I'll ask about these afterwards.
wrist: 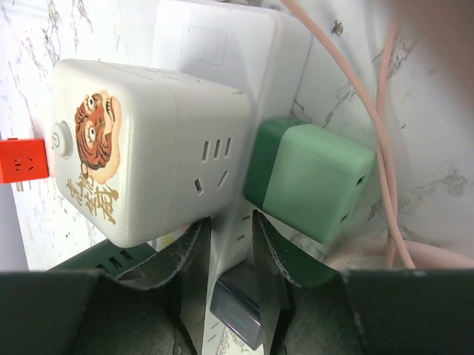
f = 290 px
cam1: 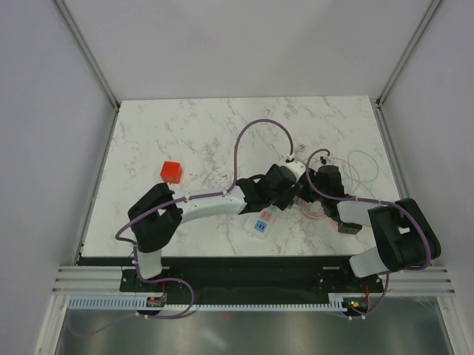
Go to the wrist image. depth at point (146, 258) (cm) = 15.1
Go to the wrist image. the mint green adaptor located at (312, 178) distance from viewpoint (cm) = 11.3
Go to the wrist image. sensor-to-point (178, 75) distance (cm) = 12.1
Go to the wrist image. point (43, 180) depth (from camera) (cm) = 46.3
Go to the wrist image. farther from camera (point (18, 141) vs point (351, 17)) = point (18, 141)
